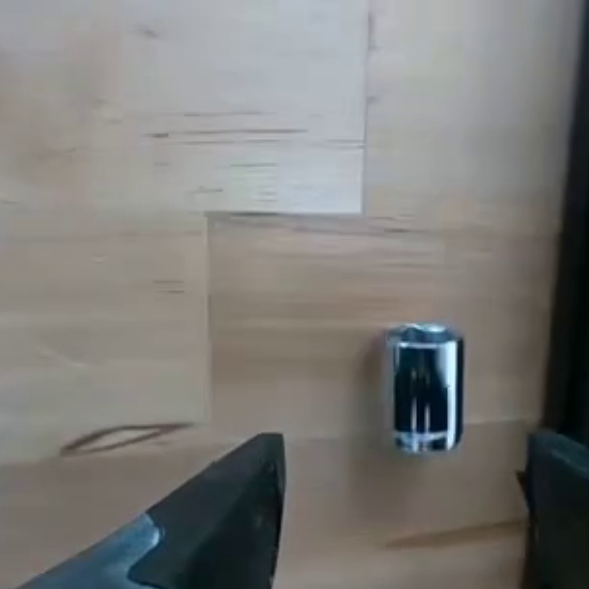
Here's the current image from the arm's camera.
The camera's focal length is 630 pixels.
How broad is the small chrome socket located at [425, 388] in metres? About 0.016 metres
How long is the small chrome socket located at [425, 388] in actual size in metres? About 0.026 metres
